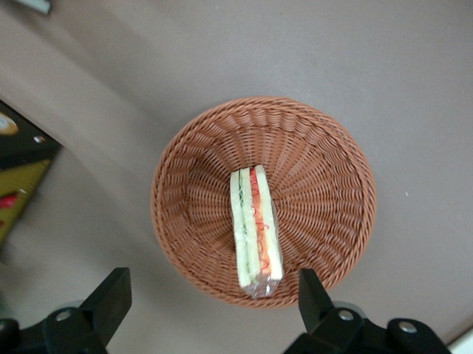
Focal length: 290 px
Query: Find a sandwich. Give the pixel, then the depth in centimeters.
Result: (x=254, y=229), 34.3 cm
Query: How much do I need to move up or down, in my own frame, to center the gripper on the basket at pixel (x=326, y=184)?
Result: Up: 0.8 cm.
